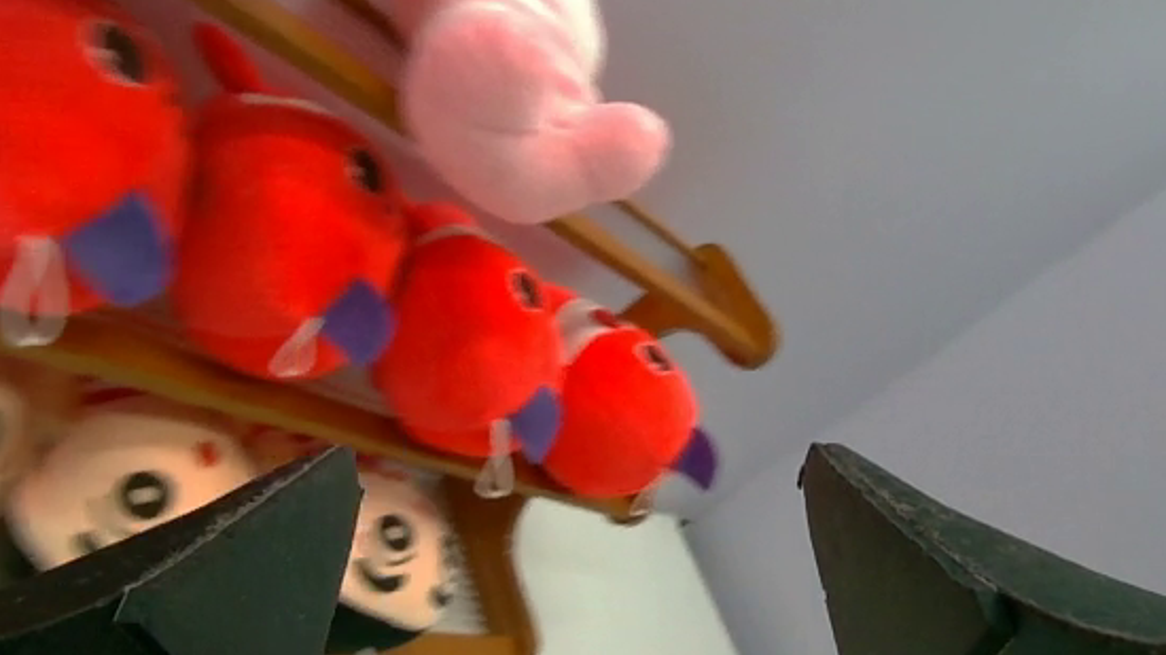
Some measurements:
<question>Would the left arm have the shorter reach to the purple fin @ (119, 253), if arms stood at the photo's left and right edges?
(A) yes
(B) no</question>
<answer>(A) yes</answer>
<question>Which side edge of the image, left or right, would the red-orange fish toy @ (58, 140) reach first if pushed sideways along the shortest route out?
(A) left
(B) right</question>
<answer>(A) left</answer>
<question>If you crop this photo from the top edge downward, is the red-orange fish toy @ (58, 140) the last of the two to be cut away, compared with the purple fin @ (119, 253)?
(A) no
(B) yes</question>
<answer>(A) no</answer>
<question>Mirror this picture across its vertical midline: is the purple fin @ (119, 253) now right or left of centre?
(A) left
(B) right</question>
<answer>(B) right</answer>
